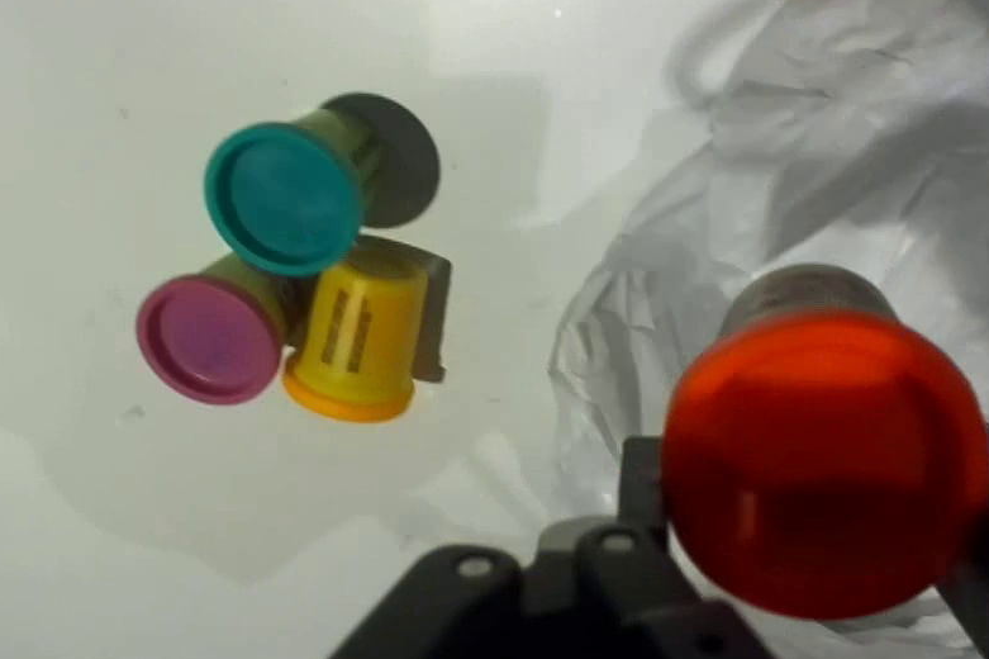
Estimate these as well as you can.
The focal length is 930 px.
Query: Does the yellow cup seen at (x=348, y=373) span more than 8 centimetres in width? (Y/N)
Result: N
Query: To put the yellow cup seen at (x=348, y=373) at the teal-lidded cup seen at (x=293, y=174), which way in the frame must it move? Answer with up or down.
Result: up
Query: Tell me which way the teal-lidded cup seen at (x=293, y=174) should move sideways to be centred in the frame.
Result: right
